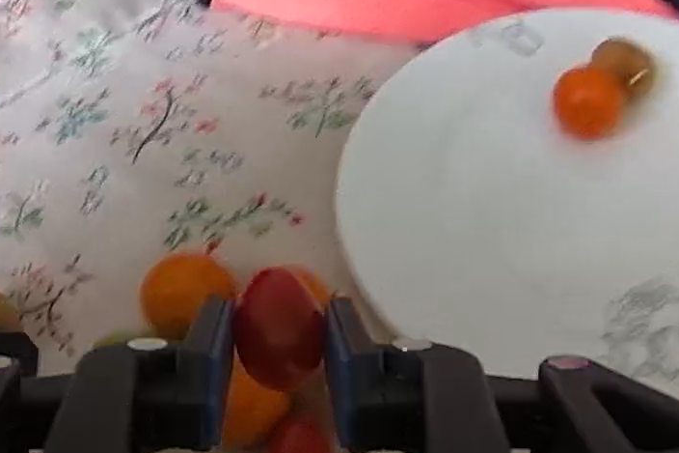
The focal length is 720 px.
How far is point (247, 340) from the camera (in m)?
0.136
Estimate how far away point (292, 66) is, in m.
0.366
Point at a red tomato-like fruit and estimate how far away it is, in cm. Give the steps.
Location: (278, 340)
Endpoints: (278, 390), (281, 267)
Size in the image = √((281 − 278)² + (390 − 267)²) = 123 px
True size ≈ 2.5 cm
Distance from the camera = focal length × true size / size in the image = 720 × 2.5 / 123 = 14.6 cm
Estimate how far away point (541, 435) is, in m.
0.083
